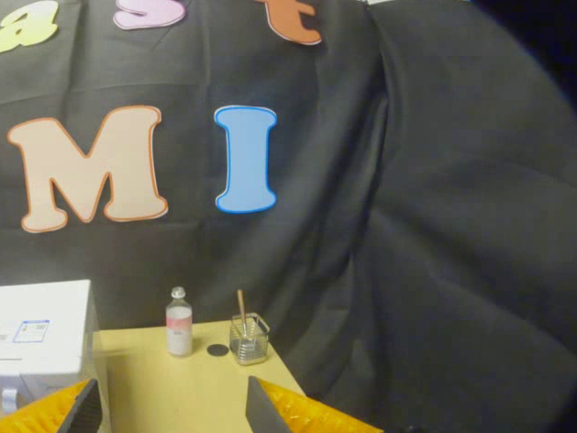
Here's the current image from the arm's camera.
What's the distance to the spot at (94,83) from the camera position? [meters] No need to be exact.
roughly 0.51 meters
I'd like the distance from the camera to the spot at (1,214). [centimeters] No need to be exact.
roughly 44 centimeters
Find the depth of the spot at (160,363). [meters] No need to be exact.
roughly 0.54 meters
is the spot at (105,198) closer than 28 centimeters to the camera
no
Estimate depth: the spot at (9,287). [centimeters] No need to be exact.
roughly 33 centimeters
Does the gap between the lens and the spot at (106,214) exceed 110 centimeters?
no
